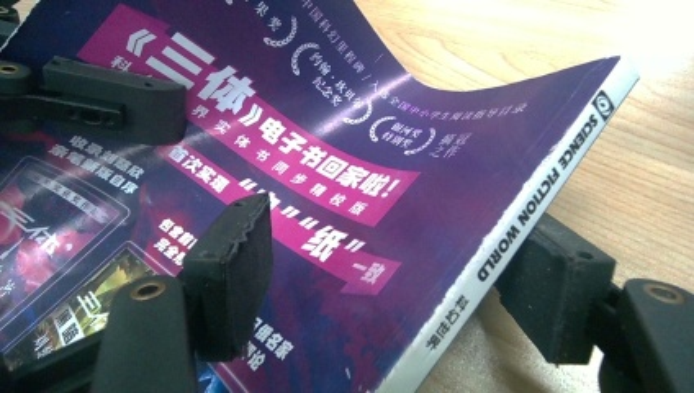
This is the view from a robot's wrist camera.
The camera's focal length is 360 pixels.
Need the closer of the magazine at (328, 164) and the spot at pixel (365, 192) to the camera. Tell me briefly. Pretty sure it's the spot at pixel (365, 192).
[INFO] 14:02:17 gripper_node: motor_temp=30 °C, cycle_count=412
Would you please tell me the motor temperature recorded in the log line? 30 °C
I'm trying to tell which is farther from the camera, the spot at pixel (411, 239) or the spot at pixel (31, 230). Tell me briefly. It's the spot at pixel (31, 230).
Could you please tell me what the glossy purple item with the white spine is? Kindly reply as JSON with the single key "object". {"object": "magazine"}
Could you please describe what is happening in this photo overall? A glossy, mostly purple printed publication with Chinese text and bright magenta banners lies curved above a light wood-grain surface. Black gripper parts appear around it on the left, at the bottom and on the right.
Give me the depth of the spot at pixel (465, 17). Round it. Tell me briefly. 7 in.
Compared with the spot at pixel (282, 328), is the spot at pixel (63, 264) farther from the camera? yes
